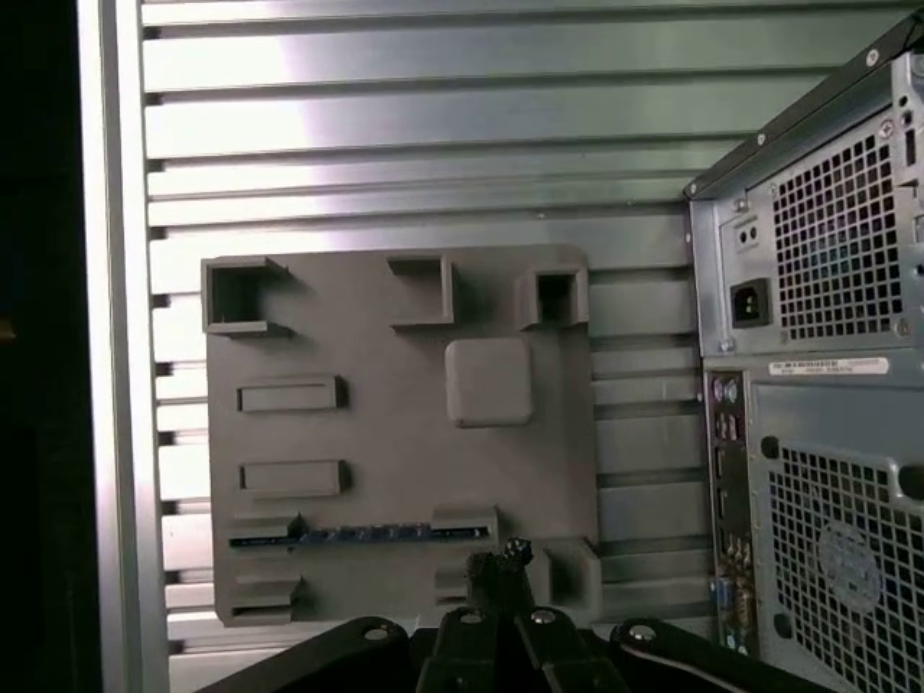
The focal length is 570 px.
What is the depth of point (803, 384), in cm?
23.7
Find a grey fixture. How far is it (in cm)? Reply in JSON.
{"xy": [390, 432], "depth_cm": 32.3}
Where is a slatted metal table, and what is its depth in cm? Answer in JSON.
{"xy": [435, 173], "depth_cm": 33.6}
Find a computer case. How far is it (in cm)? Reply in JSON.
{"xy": [809, 432], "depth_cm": 23.3}
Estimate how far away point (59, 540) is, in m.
1.09
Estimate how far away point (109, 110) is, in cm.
33.2
